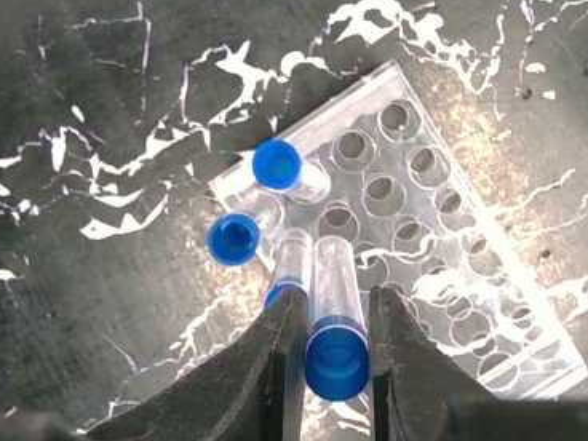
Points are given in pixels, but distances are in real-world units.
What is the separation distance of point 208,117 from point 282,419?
0.171 metres

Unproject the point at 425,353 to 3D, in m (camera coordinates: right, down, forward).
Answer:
(0.019, 0.019, 0.100)

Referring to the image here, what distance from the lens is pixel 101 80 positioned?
0.879 feet

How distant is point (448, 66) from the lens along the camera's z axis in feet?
0.848

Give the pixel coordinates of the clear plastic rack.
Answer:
(446,246)

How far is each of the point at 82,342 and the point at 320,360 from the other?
0.182 meters

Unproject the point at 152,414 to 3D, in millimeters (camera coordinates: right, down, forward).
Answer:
(-16, 22, 82)

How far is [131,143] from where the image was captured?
271mm

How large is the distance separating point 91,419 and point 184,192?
102mm

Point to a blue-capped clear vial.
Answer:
[333, 288]

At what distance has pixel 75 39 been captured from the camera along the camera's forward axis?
0.266 m

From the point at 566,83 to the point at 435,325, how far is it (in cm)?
10.7

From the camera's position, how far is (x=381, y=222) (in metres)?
0.267

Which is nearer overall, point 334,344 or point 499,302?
point 334,344

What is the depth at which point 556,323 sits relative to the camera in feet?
0.892

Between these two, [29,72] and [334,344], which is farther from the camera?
[29,72]

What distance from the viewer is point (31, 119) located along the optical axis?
0.272 meters

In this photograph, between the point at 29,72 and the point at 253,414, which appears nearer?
the point at 253,414

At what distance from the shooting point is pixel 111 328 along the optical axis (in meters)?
0.284
